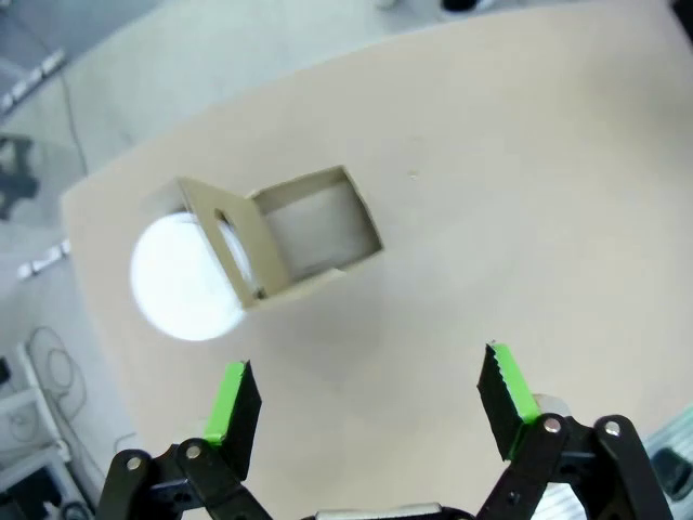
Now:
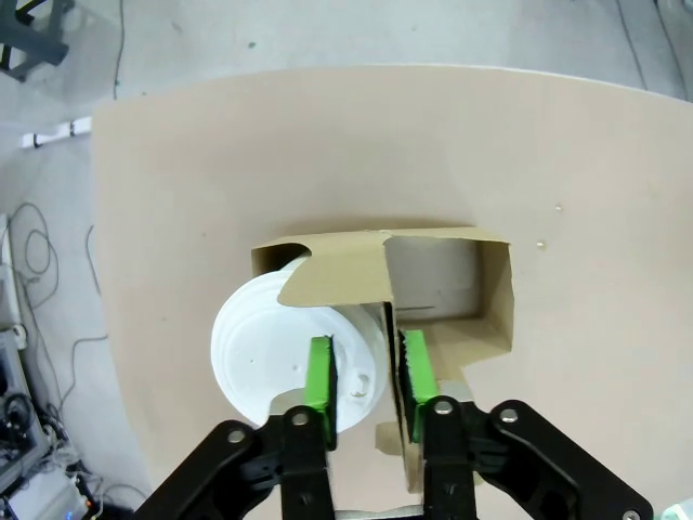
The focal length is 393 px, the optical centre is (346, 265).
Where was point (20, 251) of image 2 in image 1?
[44, 371]
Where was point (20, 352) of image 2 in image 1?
[66, 464]
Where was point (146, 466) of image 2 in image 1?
hidden
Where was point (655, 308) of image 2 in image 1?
[556, 190]
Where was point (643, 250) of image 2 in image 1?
[516, 145]
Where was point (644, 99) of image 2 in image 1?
[467, 27]
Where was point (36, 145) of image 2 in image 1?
[34, 273]
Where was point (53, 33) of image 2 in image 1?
[21, 170]
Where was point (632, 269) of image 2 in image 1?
[512, 164]
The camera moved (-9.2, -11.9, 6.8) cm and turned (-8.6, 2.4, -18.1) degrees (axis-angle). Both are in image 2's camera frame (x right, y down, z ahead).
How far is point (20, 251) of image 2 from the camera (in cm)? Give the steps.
In image 1: (44, 371)
Lens distortion: too large to triangulate
Estimated depth ≈ 131.3 cm
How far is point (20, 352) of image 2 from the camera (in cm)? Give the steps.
In image 1: (66, 464)
Lens distortion: too large to triangulate
Estimated depth ≈ 136.8 cm
